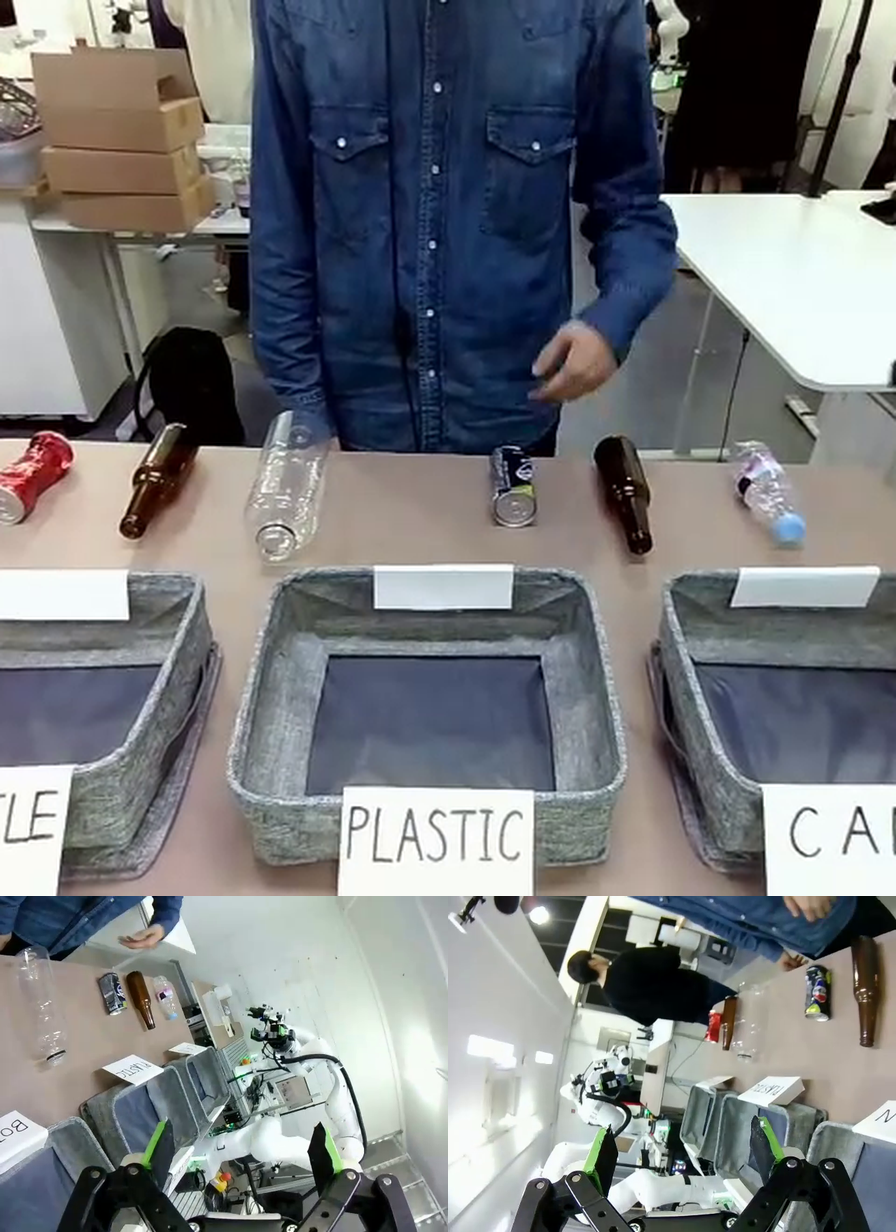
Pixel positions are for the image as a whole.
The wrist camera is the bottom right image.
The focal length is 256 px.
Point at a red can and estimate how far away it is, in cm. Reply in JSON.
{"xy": [714, 1026], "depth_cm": 102.3}
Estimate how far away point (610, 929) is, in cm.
520.0
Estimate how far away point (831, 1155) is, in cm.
33.7
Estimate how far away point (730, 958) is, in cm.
326.0
